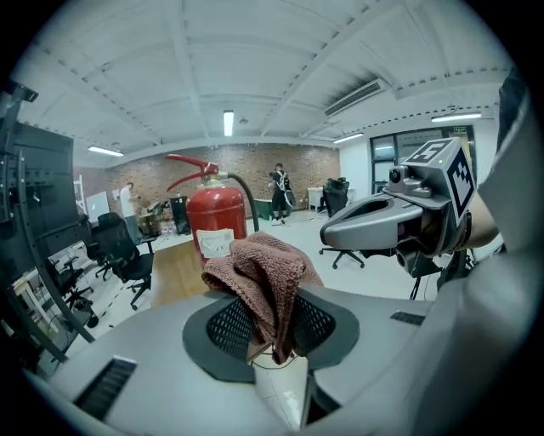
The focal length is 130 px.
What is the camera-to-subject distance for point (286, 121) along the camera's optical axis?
10.247ft

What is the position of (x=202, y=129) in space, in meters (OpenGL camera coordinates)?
(-1.826, 2.321, -3.012)

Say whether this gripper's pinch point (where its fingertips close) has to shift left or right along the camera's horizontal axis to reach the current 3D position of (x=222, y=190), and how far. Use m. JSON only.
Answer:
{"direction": "left", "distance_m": 0.100}

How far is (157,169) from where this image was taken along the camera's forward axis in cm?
297.6

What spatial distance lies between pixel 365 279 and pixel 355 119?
12.736ft

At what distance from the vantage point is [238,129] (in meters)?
3.459

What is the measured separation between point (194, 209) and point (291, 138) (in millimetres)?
4741

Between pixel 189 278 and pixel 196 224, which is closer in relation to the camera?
pixel 196 224

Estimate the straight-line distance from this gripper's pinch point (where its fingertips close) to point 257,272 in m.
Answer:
0.030

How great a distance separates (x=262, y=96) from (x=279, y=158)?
86.64 inches

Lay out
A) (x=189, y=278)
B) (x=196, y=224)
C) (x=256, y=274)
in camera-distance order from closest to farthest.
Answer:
(x=256, y=274)
(x=196, y=224)
(x=189, y=278)

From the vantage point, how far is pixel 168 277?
20.66 inches

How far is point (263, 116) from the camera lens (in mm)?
2873

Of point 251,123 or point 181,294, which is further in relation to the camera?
point 251,123

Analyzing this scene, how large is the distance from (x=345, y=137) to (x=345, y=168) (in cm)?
125.9

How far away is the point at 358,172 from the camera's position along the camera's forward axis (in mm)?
4083

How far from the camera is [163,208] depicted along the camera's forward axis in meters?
2.958

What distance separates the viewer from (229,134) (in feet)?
9.454

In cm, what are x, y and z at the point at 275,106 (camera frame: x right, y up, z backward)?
(18.2, 242.8, -243.0)

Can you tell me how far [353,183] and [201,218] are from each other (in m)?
5.536

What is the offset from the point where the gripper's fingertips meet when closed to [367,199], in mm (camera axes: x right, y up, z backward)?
(123, 70, -34)

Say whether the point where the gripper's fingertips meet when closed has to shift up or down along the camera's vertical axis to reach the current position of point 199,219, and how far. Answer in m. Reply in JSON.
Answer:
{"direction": "up", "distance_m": 0.041}

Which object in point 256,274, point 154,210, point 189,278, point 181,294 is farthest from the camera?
point 154,210

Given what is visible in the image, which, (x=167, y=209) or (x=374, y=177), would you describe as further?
(x=374, y=177)

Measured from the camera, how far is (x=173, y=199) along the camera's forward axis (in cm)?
298.9

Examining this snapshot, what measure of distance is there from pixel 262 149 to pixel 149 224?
418.8cm

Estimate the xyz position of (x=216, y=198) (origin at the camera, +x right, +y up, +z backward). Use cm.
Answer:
(-9.6, 2.6, -23.0)
